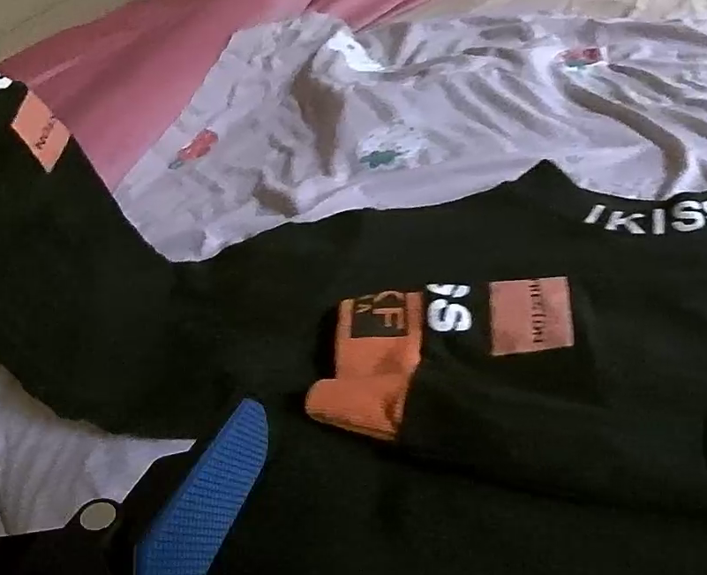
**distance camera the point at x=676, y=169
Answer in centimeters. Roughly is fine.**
33 cm

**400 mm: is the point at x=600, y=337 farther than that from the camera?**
Nope

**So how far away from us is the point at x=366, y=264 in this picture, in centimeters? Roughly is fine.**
33 cm

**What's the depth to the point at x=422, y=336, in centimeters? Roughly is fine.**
28 cm

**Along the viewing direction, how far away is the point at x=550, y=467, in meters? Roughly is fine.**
0.20 m

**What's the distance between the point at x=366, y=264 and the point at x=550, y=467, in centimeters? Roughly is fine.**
17 cm

